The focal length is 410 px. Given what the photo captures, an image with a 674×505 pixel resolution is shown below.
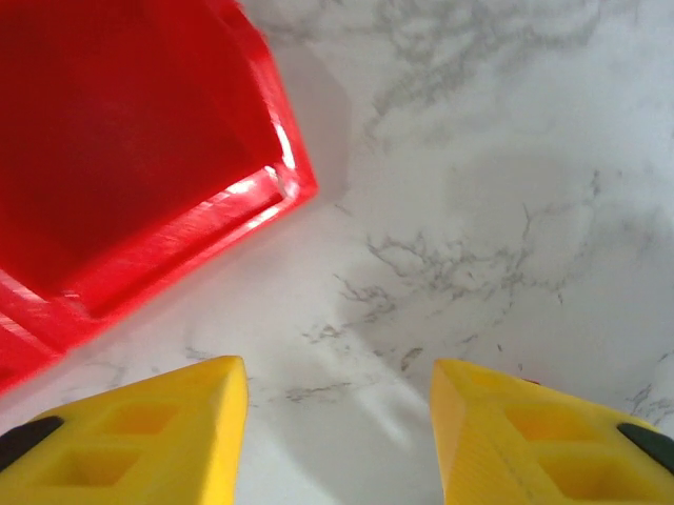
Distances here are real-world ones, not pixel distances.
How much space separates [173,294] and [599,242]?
0.233 meters

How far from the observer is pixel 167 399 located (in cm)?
7.1

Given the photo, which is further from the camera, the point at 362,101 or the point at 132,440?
the point at 362,101

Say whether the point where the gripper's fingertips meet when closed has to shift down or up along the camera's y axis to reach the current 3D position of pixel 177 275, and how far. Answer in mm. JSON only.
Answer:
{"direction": "up", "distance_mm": 20}

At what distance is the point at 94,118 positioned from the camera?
20.2 centimetres

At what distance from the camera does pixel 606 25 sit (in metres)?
0.264

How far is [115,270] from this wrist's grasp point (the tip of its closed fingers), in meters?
0.103

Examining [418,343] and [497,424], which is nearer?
[497,424]

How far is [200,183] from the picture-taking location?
0.204m

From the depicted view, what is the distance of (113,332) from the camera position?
189 millimetres

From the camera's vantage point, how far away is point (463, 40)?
0.808 feet

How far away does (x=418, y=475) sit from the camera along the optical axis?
0.197 meters

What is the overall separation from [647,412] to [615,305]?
0.058m

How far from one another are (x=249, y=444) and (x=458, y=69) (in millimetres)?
232

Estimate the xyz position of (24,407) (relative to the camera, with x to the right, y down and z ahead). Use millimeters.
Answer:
(-136, 69, 178)

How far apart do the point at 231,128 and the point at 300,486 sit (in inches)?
6.91

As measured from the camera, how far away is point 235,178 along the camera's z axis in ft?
0.537

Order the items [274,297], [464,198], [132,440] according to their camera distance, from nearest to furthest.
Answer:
[132,440] → [274,297] → [464,198]

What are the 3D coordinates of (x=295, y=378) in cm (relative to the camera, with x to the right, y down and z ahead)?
(-1.9, 6.1, 19.7)

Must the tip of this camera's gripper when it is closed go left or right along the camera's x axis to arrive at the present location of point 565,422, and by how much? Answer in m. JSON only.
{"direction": "right", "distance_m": 0.037}

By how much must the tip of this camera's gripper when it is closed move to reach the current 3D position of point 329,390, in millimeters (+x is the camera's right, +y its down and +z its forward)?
(-4, 38, 103)

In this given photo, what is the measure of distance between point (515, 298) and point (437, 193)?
0.070 metres

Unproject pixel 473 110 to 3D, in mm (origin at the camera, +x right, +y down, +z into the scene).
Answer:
(80, -81, 238)

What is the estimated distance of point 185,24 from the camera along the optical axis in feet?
0.545

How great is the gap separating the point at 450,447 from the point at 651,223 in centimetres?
23.7

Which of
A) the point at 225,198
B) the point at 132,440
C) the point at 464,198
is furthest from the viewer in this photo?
the point at 464,198

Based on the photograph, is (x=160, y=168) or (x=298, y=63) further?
(x=298, y=63)
